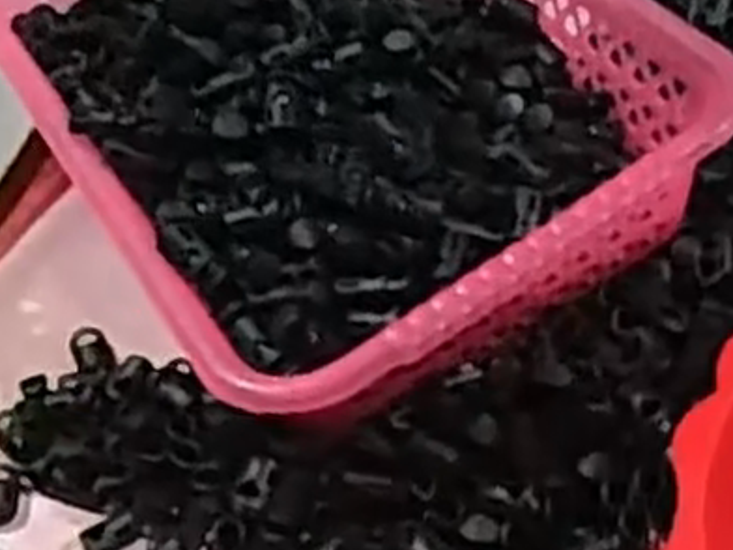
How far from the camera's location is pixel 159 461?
495mm

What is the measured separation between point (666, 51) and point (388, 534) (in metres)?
0.204

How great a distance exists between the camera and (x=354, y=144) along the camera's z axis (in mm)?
502

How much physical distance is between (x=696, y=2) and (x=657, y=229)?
14.4 centimetres

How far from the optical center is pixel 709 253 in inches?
20.71

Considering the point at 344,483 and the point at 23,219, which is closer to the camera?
the point at 344,483

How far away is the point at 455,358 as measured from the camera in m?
0.498

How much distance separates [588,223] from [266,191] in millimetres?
113

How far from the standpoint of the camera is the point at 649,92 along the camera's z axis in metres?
0.531

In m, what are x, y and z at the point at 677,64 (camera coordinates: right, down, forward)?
(0.113, -0.077, 0.513)

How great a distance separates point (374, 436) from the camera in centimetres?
48.2

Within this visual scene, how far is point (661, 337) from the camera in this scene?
501 millimetres

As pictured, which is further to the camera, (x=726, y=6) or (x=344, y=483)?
(x=726, y=6)

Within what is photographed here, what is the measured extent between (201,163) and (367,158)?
2.37 inches

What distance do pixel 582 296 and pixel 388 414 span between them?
8.9 centimetres

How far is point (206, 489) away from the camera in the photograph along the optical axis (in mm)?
483

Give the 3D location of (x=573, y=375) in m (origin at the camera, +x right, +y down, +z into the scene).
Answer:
(0.072, 0.035, 0.491)

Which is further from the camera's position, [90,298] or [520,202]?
[90,298]

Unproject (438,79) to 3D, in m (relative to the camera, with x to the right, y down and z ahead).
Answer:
(0.028, -0.075, 0.539)

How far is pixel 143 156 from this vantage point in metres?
0.516

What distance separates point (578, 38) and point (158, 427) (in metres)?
0.224
